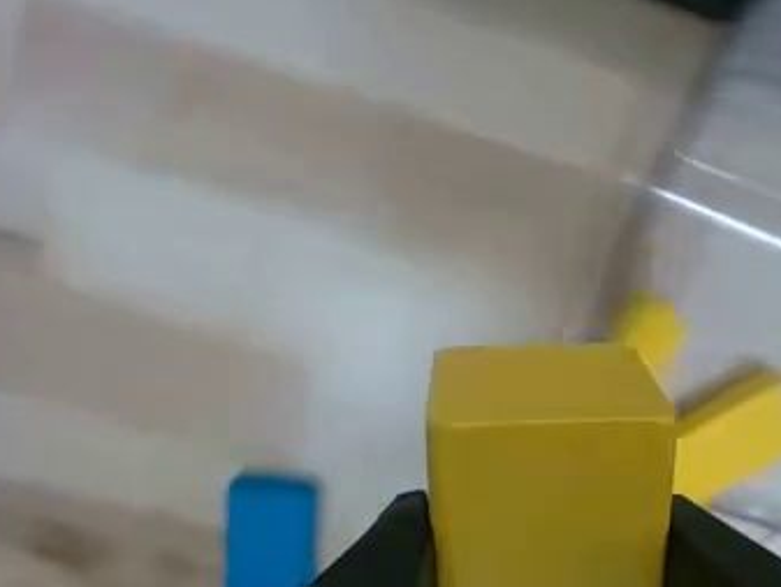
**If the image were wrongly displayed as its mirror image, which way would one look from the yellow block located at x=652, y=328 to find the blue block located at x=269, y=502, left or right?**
right

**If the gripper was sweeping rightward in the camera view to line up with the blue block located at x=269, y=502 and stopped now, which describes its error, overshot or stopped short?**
overshot

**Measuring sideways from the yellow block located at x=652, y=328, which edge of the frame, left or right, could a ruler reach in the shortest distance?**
right

